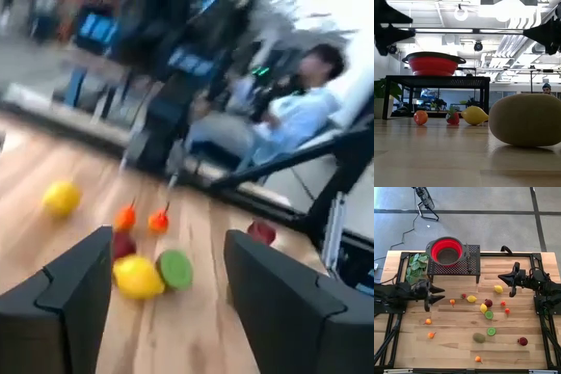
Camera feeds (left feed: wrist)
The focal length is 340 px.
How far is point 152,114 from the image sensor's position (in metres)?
0.660

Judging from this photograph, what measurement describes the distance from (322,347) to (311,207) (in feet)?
2.402

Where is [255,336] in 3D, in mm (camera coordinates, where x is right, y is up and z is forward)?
(17, -37, 86)

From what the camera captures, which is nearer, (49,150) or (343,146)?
(49,150)

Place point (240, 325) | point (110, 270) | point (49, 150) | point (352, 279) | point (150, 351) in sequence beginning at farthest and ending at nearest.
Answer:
point (352, 279) > point (49, 150) > point (240, 325) > point (150, 351) > point (110, 270)

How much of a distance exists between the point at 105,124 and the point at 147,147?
159 millimetres

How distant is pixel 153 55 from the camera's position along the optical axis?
40.1cm

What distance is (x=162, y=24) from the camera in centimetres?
39.2

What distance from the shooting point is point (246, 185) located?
824 mm

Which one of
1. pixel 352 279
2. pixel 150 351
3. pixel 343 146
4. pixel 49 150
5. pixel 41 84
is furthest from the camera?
pixel 41 84

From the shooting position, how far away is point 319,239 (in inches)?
29.32

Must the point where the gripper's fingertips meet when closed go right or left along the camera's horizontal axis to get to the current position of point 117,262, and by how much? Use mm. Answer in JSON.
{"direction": "left", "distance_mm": 77}

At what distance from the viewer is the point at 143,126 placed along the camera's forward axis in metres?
0.674

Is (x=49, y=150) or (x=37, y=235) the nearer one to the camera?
(x=37, y=235)

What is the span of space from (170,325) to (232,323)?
90 millimetres

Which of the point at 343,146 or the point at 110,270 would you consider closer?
the point at 110,270

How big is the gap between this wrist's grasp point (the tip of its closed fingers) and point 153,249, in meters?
0.379

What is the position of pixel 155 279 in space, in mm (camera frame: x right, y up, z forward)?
(-37, -106, 381)

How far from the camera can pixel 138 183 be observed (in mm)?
633

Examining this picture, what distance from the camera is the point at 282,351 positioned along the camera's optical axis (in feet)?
0.244

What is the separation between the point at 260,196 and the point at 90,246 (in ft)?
2.432

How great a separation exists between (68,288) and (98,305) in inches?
0.84

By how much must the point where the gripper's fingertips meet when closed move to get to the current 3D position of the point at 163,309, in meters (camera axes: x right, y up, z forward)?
(-0.022, -0.121, 0.279)

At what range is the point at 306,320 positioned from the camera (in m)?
0.066

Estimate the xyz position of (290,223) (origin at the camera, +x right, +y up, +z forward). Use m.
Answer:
(0.218, -0.077, 0.760)

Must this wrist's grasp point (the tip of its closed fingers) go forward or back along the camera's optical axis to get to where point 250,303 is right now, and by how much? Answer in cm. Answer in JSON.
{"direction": "back", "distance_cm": 2.1}

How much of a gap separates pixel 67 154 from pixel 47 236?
25.0 centimetres
